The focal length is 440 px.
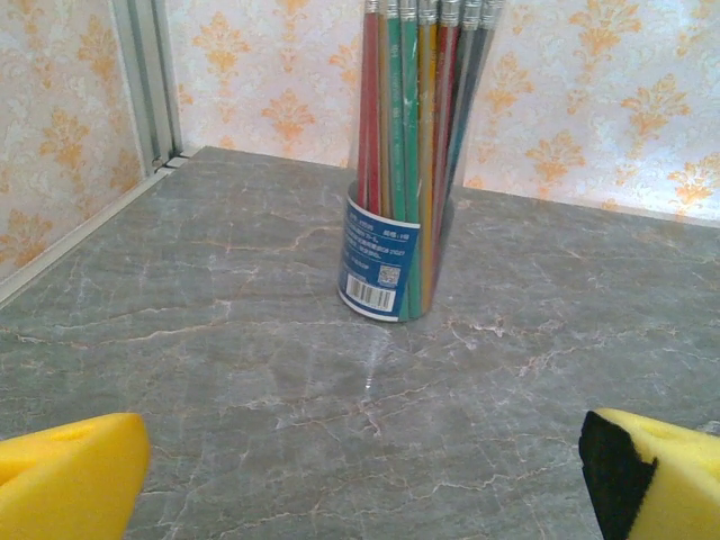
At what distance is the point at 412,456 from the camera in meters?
0.210

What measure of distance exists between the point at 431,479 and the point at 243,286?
0.171 meters

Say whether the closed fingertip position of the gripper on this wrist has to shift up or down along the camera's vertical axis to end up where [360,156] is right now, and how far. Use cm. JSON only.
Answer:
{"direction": "up", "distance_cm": 9.6}

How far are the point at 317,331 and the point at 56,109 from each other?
0.298 m

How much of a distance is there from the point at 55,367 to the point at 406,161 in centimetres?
21.4

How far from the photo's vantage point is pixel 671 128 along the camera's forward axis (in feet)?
1.381

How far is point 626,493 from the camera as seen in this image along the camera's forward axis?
78mm

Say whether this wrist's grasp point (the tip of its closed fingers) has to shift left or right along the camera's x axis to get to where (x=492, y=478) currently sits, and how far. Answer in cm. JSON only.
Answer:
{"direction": "right", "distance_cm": 6.3}

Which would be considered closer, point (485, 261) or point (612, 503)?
point (612, 503)

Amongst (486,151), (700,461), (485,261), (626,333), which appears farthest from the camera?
(486,151)

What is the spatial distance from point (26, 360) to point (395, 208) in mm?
214

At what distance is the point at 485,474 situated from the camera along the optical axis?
20.5 centimetres

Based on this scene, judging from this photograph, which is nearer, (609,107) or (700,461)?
(700,461)

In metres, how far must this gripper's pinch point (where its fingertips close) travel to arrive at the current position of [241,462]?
0.129

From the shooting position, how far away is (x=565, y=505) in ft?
0.645

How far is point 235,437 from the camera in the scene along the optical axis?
0.210 meters

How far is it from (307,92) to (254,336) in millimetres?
304

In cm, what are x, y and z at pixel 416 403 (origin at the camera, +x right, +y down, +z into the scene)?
(3.3, 7.0, 23.5)

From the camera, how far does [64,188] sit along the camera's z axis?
1.270ft

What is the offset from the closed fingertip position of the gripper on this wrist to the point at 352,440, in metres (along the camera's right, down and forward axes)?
(-0.002, 0.047, 0.121)

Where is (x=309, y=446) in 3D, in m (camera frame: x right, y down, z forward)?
(-0.021, 0.083, 0.209)

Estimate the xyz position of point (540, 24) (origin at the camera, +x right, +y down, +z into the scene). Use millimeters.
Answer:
(167, -222, 394)

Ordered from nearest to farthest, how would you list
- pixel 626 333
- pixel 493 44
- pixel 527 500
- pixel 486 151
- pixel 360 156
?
1. pixel 527 500
2. pixel 360 156
3. pixel 626 333
4. pixel 493 44
5. pixel 486 151

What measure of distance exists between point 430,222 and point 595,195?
0.312 meters

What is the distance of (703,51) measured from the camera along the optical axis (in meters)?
0.384

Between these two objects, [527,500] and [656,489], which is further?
[527,500]

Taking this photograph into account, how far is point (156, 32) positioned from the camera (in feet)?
1.457
